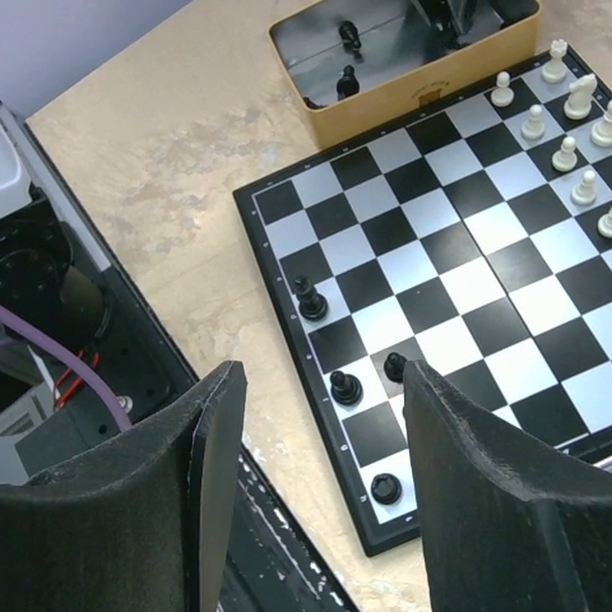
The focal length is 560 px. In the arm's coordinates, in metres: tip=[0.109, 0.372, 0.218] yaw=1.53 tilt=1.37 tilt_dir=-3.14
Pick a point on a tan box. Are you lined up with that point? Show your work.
Tan box: pixel (496, 51)
Where the gripper would land if lowered straight down: (400, 489)
Offset right in the image ≈ 0.094 m
Offset up in the image ≈ 0.303 m
Image right, in the arm's axes = (cos(yaw), sin(yaw)) = (cos(1.53), sin(1.53)) = (0.041, 0.999)
Image up, in the arm's axes = (-sin(yaw), cos(yaw)) = (-0.999, 0.041)
Move = offset right * image right + offset up * image up = 0.094 * (0.041, 0.999) + 0.303 * (-0.999, 0.041) = (-0.299, 0.106) m
Goal = tip + move = (0.109, 0.372) + (-0.299, 0.106) = (-0.190, 0.478) m
Distance to move = sqrt((-0.299)^2 + 0.106^2) = 0.317 m
Lined up (within 0.02 m)? 0.317 >= 0.02, so no
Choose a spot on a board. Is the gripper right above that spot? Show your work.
Board: pixel (467, 273)
Where the gripper would land if lowered straight down: (400, 489)
Offset right in the image ≈ 0.053 m
Offset up in the image ≈ 0.133 m
Image right, in the arm's axes = (cos(yaw), sin(yaw)) = (cos(1.53), sin(1.53)) = (0.041, 0.999)
Image up, in the arm's axes = (-sin(yaw), cos(yaw)) = (-0.999, 0.041)
Move = offset right * image right + offset up * image up = 0.053 * (0.041, 0.999) + 0.133 * (-0.999, 0.041) = (-0.131, 0.058) m
Goal = tip + move = (0.109, 0.372) + (-0.131, 0.058) = (-0.022, 0.430) m
Distance to move = sqrt((-0.131)^2 + 0.058^2) = 0.143 m
Lined up (within 0.02 m)? 0.143 >= 0.02, so no
